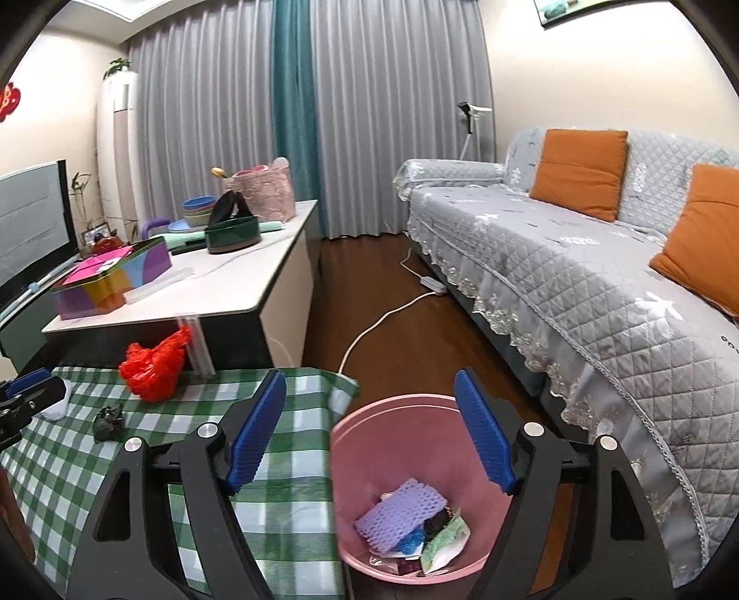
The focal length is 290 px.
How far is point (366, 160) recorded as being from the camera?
6.374 feet

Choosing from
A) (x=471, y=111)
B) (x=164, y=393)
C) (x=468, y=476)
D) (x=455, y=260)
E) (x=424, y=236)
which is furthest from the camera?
(x=471, y=111)

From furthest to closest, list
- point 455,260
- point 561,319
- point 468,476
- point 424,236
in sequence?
point 424,236 → point 455,260 → point 561,319 → point 468,476

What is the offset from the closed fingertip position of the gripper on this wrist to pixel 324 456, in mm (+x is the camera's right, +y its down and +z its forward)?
(-46, 116, 123)

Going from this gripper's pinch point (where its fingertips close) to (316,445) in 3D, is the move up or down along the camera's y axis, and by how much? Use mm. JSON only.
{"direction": "down", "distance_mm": 110}

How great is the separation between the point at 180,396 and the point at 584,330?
0.65m

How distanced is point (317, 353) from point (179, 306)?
1.963 feet

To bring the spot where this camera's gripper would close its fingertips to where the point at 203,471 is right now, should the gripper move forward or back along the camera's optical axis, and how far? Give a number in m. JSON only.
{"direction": "back", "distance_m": 0.073}

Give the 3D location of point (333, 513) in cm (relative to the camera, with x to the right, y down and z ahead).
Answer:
(-3.1, 18.7, 20.0)

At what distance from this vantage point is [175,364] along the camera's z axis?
0.30 m

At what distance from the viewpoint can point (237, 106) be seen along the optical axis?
1593 mm

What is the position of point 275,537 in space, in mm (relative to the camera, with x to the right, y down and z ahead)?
(-80, 200, 170)

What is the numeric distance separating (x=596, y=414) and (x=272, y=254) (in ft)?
2.25

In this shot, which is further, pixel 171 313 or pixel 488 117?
pixel 488 117

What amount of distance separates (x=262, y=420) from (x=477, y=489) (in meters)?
0.39

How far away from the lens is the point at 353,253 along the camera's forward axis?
1.86m

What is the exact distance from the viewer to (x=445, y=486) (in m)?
0.39

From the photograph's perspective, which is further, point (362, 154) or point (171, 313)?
point (362, 154)

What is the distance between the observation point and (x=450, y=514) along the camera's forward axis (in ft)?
1.23

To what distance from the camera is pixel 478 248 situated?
31.14 inches

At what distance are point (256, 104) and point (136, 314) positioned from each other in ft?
6.65

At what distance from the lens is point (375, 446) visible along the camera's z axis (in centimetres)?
36.7

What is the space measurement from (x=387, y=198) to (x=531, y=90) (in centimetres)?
138.4

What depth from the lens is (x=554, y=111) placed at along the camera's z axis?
1084mm

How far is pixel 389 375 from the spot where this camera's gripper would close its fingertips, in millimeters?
701

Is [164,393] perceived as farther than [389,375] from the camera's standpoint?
No

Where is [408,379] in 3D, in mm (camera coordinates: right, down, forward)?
(112, 218, 784)
